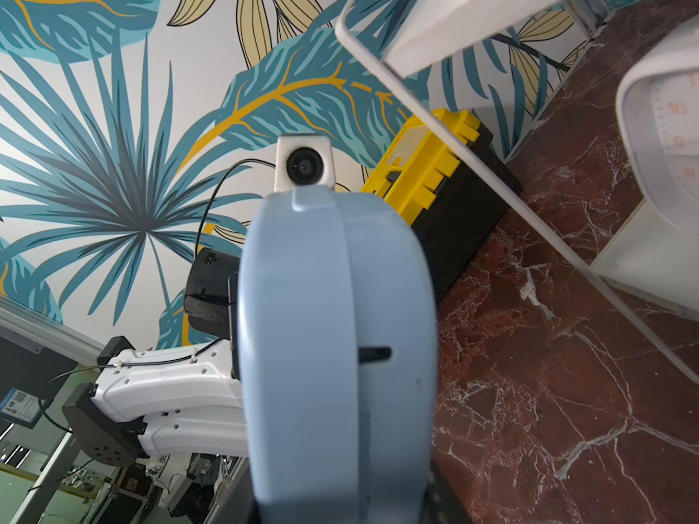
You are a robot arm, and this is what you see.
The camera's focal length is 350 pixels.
the spot at pixel 368,374 further from lens than the spot at pixel 530,285
=> No.
Say the depth of the spot at pixel 538,255.
=> Around 48.1 cm.
the depth at the spot at pixel 547,356?
=> Around 39.6 cm.
How far off is the spot at pixel 95,60 from whoever took this picture?
=> Around 53.7 cm.
Q: distance between the spot at pixel 368,374 and the spot at pixel 530,285?
=> Around 45.8 cm.
